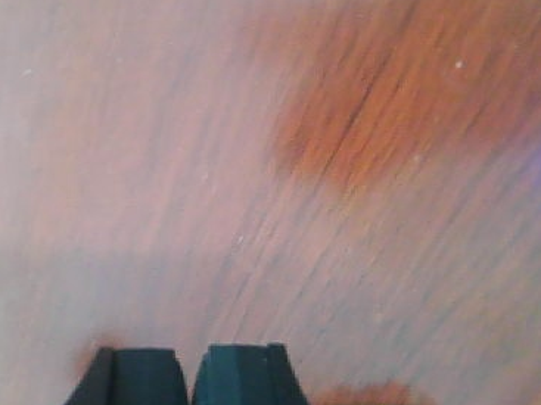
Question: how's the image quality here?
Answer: it's soft and blurry, with a pale hazy glare over much of the view.

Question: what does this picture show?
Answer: a reddish-brown wood-grain surface seen up close, with two dark gripper fingers at the bottom edge.

Question: I need to know which is nearer the camera, the spot at pixel (3, 150) or the spot at pixel (31, 348).
Answer: The spot at pixel (3, 150)

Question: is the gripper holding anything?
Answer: no, nothing that can be seen

